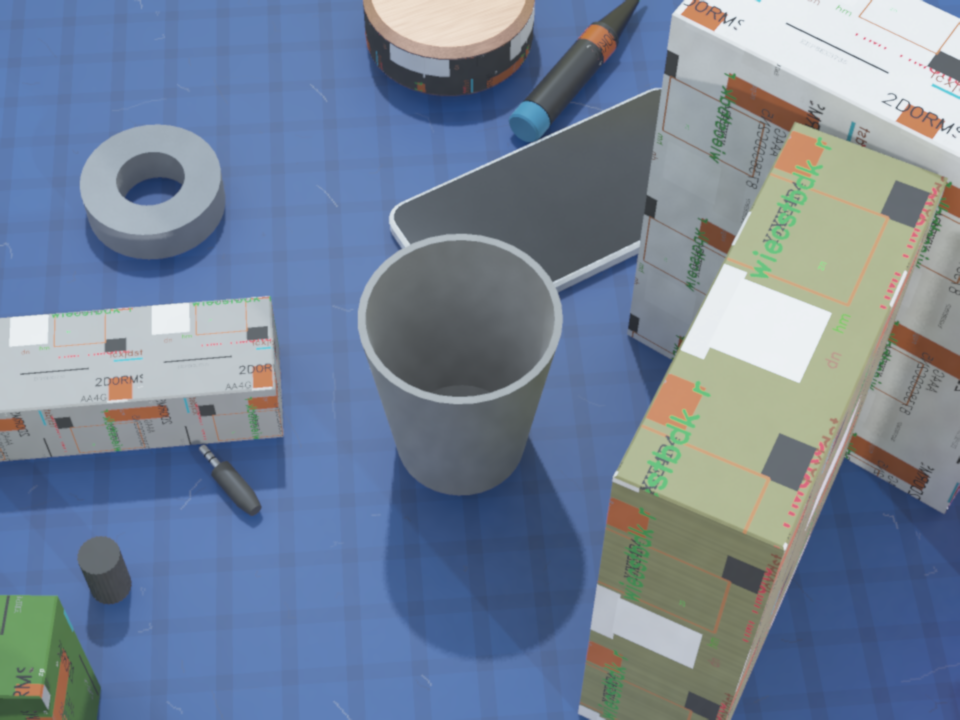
Camera-to-plug at column 232, row 484 range? Reply in plain English.
Answer:
The distance between the lens and the plug at column 232, row 484 is 73.0 cm.
Camera distance of the box at column 751, row 430? Reply in plain English.
Answer:
The box at column 751, row 430 appears at a camera distance of 52.9 cm.
How far back from the lens is the cup at column 460, row 347? Reply in plain English.
Answer:
The z-distance from the camera to the cup at column 460, row 347 is 74.4 cm.
please estimate depth for point column 653, row 119
Reply in plain English.
Answer:
In this image, the depth of point column 653, row 119 is roughly 84.1 cm.
